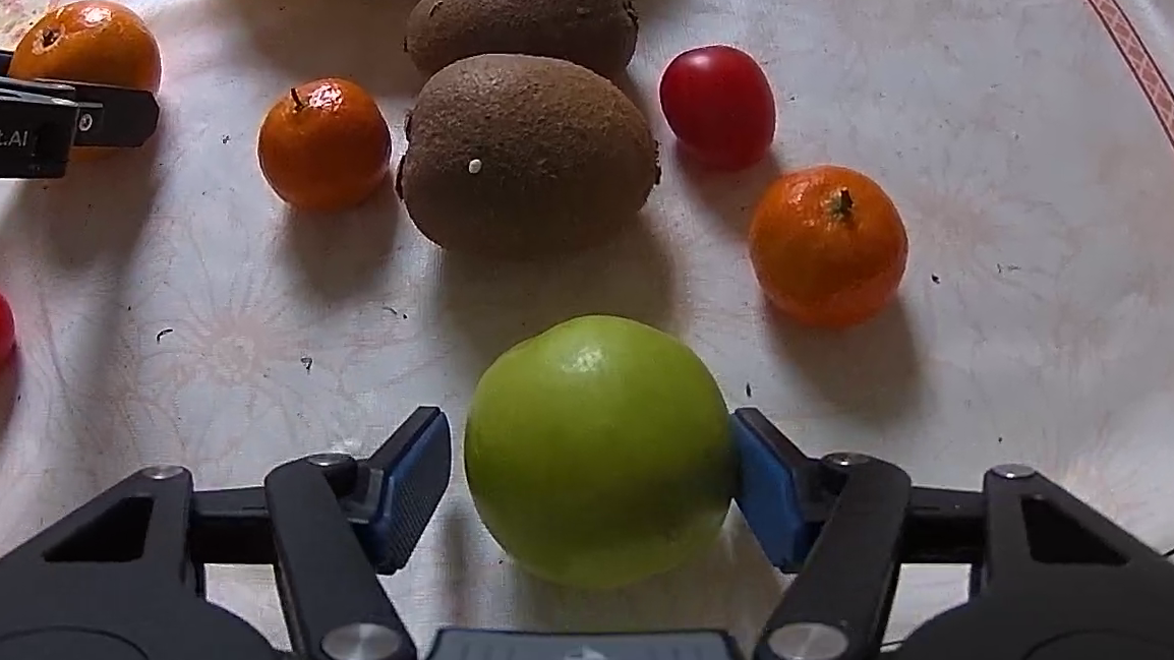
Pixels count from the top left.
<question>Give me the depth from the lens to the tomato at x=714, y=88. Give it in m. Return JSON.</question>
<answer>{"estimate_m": 0.196}</answer>
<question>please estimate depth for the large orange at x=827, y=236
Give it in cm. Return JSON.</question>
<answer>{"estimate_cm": 16.5}</answer>
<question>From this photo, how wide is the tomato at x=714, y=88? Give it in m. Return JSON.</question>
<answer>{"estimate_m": 0.029}</answer>
